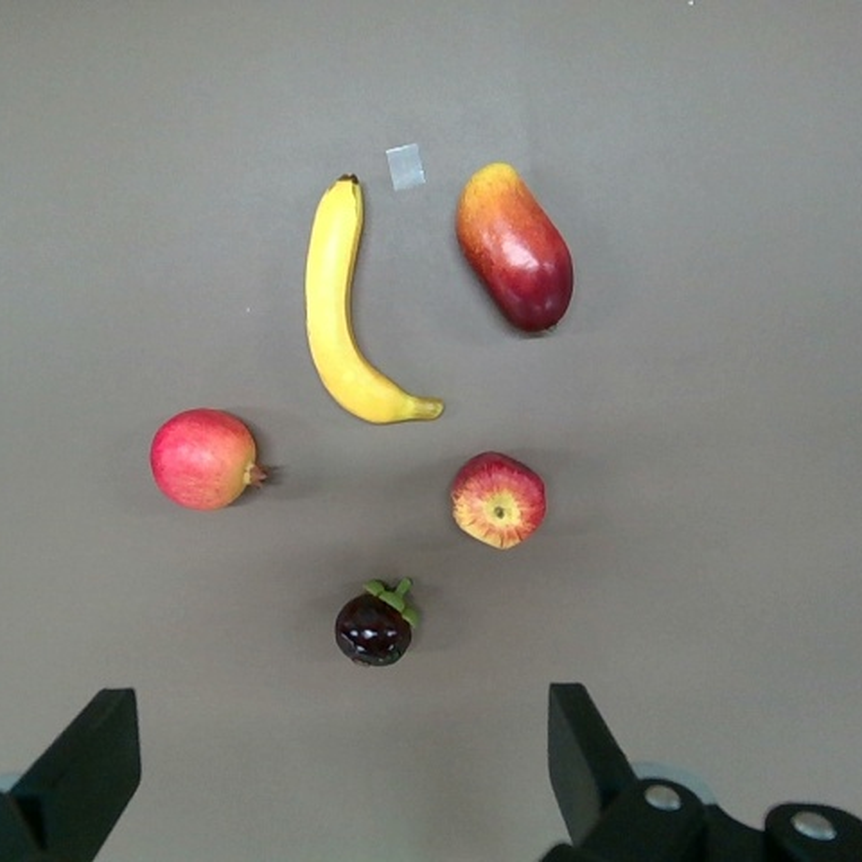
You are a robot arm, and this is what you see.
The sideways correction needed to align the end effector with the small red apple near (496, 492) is 8.6 centimetres to the right.
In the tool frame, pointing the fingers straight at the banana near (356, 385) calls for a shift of 1.7 centimetres to the left and 7.1 centimetres up.
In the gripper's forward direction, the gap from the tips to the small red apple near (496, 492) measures 34.2 centimetres.
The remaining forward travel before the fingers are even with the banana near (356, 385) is 36.9 centimetres.
